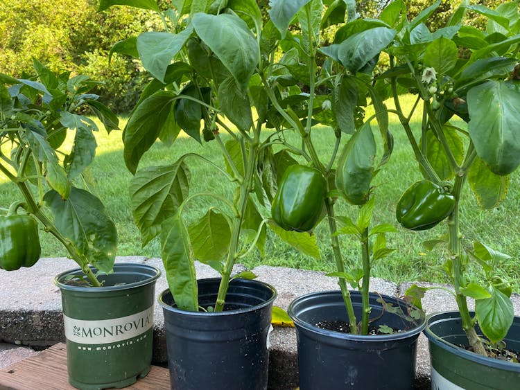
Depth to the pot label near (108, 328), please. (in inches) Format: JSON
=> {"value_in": 48.6}
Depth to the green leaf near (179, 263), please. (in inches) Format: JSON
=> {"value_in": 42.2}
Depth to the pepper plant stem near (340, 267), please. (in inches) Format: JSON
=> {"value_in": 42.2}
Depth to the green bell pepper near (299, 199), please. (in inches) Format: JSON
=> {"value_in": 39.1}
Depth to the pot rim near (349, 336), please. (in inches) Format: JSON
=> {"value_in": 39.9}
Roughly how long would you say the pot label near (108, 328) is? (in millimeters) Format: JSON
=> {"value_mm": 145}
